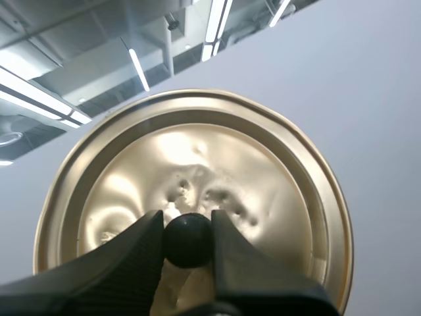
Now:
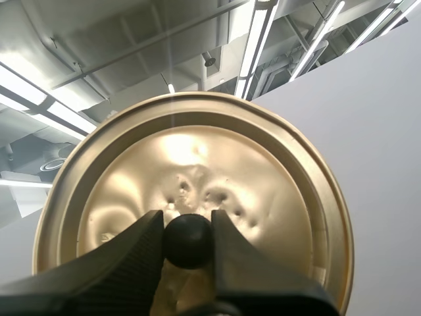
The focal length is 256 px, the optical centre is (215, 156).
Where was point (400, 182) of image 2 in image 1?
[354, 139]
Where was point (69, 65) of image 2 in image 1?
[9, 24]
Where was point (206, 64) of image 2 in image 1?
[169, 28]
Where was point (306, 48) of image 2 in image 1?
[273, 12]
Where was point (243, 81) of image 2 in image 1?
[209, 46]
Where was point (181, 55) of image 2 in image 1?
[142, 17]
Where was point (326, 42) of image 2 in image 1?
[293, 6]
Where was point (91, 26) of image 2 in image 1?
out of view
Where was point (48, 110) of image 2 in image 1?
out of view
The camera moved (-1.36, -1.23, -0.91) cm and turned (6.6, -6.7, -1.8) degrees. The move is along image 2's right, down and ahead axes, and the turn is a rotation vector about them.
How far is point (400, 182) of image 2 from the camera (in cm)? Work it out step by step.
Same point in image 1: (354, 139)
Lens distortion: small
Without the rotation = (354, 139) rotated by (-6.6, 6.7, 1.8) degrees = (396, 174)
Shift in y = 174 - 182 = -8 px, too small to triangulate
Estimated depth ≈ 36.5 cm
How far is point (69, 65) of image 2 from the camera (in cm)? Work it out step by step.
Same point in image 1: (9, 24)
Lens distortion: small
Without the rotation = (9, 24) rotated by (-6.6, 6.7, 1.8) degrees = (66, 63)
Shift in x = 66 - 69 = -3 px, too small to triangulate
Estimated depth ≈ 156.9 cm
